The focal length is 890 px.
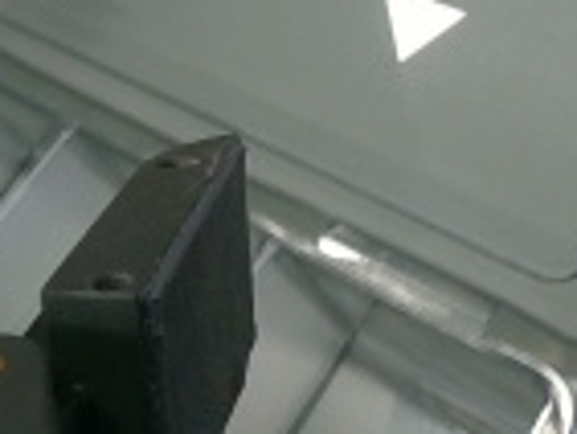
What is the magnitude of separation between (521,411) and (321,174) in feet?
0.214

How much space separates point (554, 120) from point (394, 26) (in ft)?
0.153

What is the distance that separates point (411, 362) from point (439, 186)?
0.120ft

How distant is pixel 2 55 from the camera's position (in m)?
0.190

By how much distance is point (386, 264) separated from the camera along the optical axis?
139 mm

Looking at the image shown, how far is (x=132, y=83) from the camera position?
0.692 feet

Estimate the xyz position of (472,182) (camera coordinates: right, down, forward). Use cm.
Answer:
(3.7, -0.7, 17.5)

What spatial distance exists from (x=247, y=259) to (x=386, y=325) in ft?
0.250

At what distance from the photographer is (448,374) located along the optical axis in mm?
160

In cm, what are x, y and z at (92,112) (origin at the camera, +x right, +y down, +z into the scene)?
(-3.5, -1.9, 16.9)

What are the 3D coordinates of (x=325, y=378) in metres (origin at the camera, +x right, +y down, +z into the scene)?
(0.008, 0.030, 0.168)

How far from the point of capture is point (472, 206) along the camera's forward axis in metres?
0.171

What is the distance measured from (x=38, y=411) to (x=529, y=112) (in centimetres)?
13.4

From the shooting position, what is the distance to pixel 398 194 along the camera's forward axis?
0.590ft

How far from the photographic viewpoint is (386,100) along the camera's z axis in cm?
19.3

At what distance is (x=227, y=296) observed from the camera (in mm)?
91

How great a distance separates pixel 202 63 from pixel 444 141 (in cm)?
6.3

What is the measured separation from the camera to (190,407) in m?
0.080
